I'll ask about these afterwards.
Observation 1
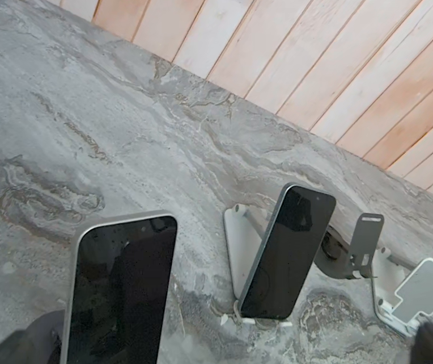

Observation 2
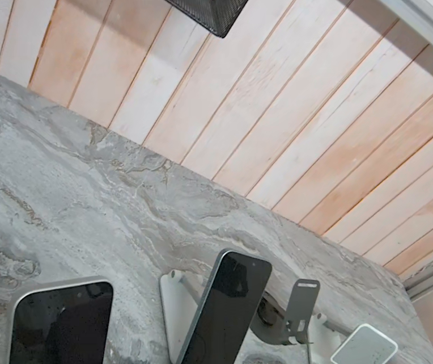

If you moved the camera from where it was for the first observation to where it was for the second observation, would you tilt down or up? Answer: up
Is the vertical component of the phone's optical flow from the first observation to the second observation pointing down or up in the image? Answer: down
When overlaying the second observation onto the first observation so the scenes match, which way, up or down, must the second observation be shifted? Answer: up
